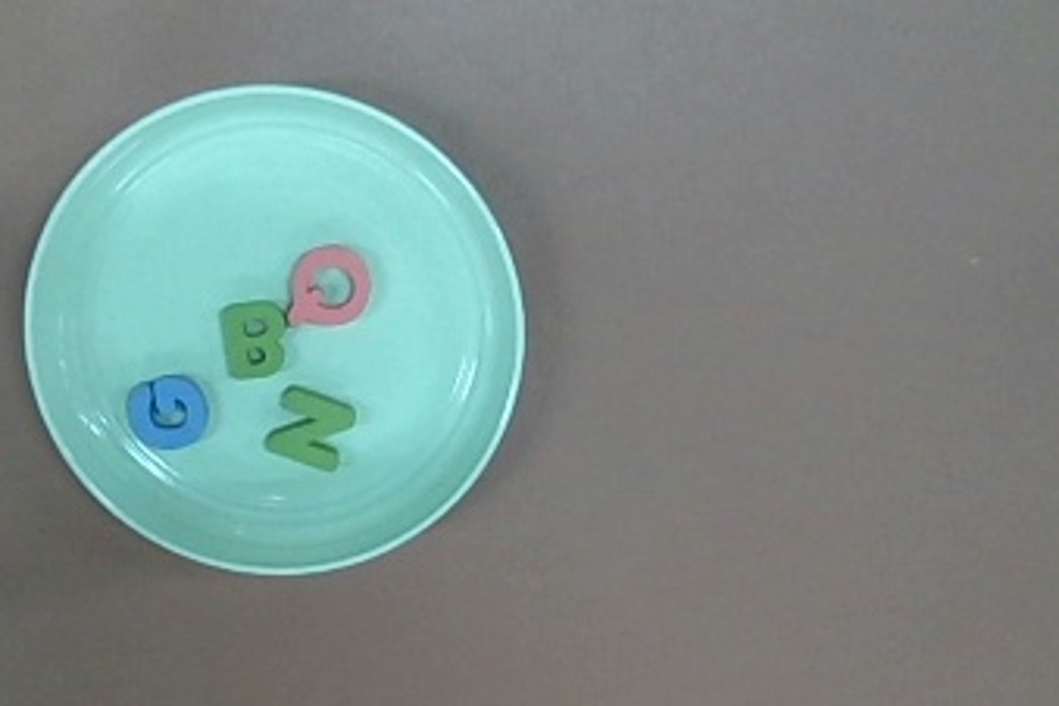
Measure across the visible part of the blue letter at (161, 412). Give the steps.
Physical size ≈ 3.5 cm
Endpoints: (126, 412), (210, 412)
Size in pixels = 210 − 126 = 84 px
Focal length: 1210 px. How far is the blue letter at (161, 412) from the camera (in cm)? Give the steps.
Distance from the camera = focal length × physical size / size in pixels = 1210 × 3.5 / 84 = 50.4 cm
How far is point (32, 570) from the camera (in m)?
0.525
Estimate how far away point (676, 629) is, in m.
0.556
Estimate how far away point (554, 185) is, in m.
0.496
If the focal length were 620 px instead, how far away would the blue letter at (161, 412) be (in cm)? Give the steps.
Distance from the camera = focal length × physical size / size in pixels = 620 × 3.5 / 84 = 25.8 cm
